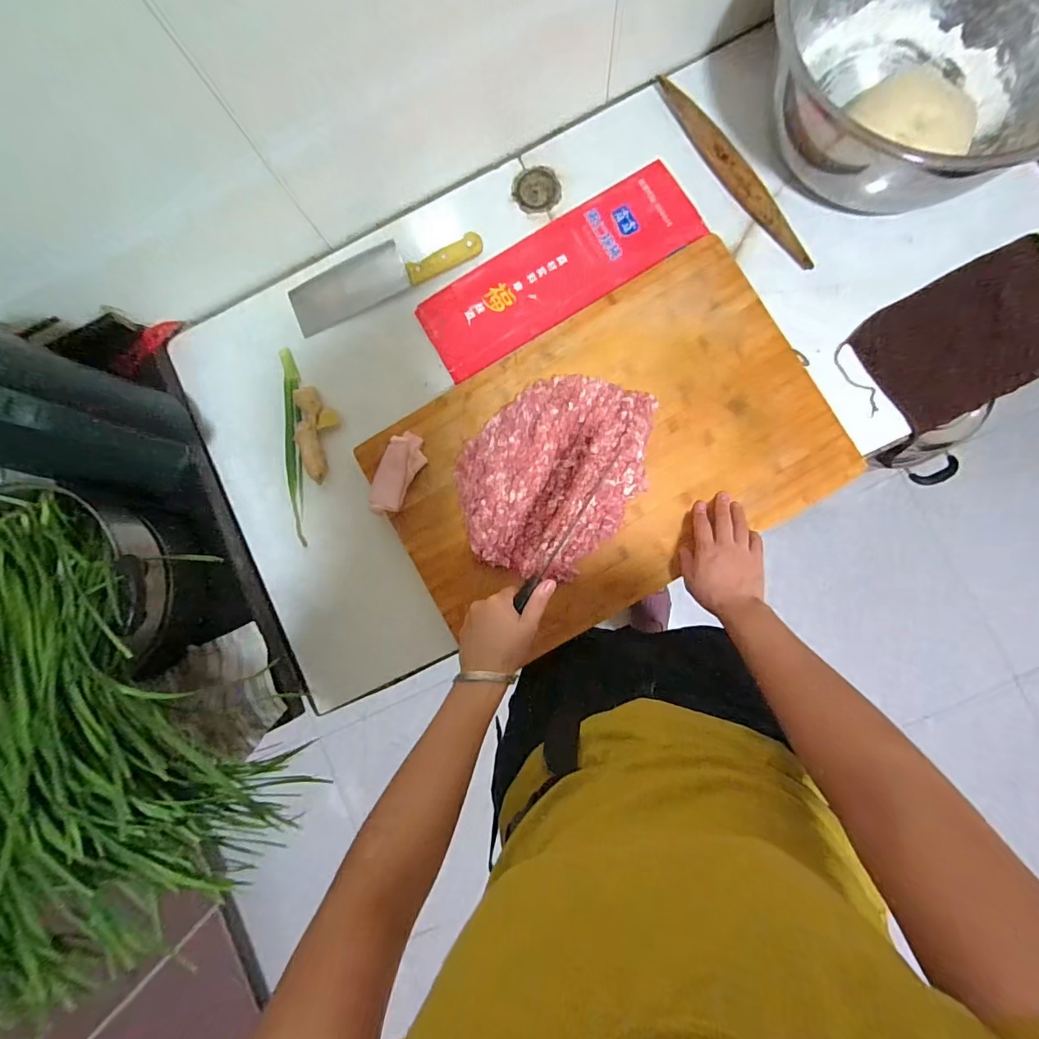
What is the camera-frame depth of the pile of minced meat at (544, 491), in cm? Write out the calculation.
Edges: (558, 376), (558, 581)
Real size across the line of sight: about 26.7 cm
Apparent size = 581 - 376 = 205 px
Focal length: about 470 px
Distance from the camera = focal length * real size / apparent size = 470 * 26.7 / 205 = 61.2 cm
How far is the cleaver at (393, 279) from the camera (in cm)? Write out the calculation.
Edges: (296, 320), (477, 234)
Real size across the line of sight: about 28.5 cm
Apparent size = sqrt((477 - 296)^2 + (320 - 234)^2) = 200 px
Distance from the camera = focal length * real size / apparent size = 470 * 28.5 / 200 = 67.0 cm
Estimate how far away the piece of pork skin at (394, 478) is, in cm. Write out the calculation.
Edges: (416, 435), (377, 513)
Real size across the line of sight: about 11.8 cm
Apparent size = sqrt((416 - 377)^2 + (513 - 435)^2) = 87 px
Distance from the camera = focal length * real size / apparent size = 470 * 11.8 / 87 = 63.7 cm
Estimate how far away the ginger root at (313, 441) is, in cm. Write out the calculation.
Edges: (313, 387), (318, 484)
Real size across the line of sight: about 13.8 cm
Apparent size = sqrt((318 - 313)^2 + (484 - 387)^2) = 97 px
Distance from the camera = focal length * real size / apparent size = 470 * 13.8 / 97 = 66.9 cm
